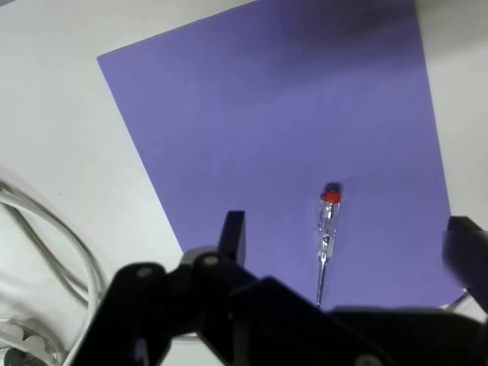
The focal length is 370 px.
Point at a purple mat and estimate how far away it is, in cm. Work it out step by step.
Pixel: (276, 127)
Edges: (153, 185), (437, 138)
Size in the image = sqrt((437 - 153)^2 + (185 - 138)^2) = 288 px
Physical size ≈ 26.2 cm
Depth = focal length * physical size / size in the image = 370 * 26.2 / 288 = 33.7 cm
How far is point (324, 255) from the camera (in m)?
0.37
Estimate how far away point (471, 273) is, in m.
0.14
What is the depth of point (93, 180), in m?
0.35
